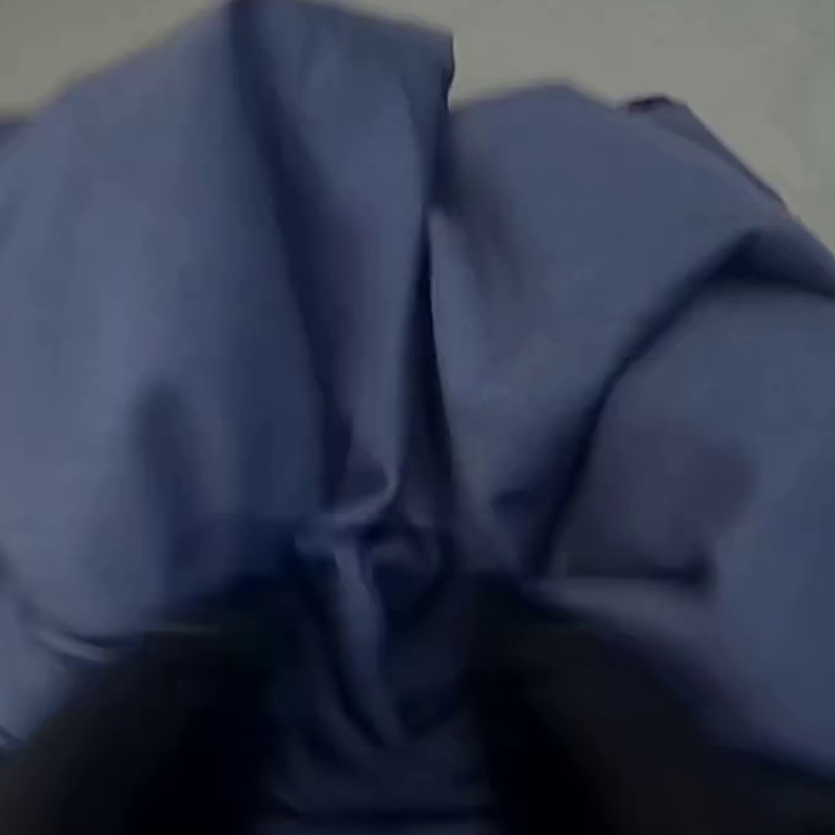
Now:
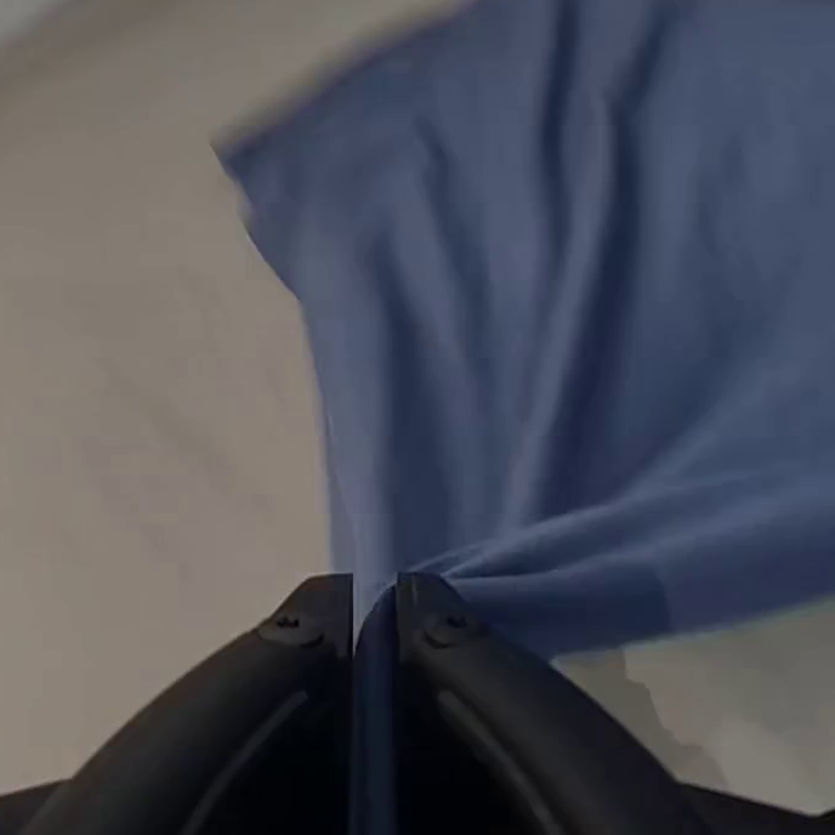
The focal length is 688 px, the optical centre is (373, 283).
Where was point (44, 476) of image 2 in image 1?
out of view
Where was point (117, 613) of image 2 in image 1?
out of view
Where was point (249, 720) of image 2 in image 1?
on the gripper
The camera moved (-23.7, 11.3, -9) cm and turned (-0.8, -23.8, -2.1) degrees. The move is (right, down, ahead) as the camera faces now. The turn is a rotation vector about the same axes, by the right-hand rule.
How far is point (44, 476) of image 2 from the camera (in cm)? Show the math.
Same point in image 1: out of view, so can't triangulate
Estimated depth ~ 33.2 cm
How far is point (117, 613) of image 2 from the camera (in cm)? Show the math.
Same point in image 1: out of view, so can't triangulate
Estimated depth ~ 25.8 cm
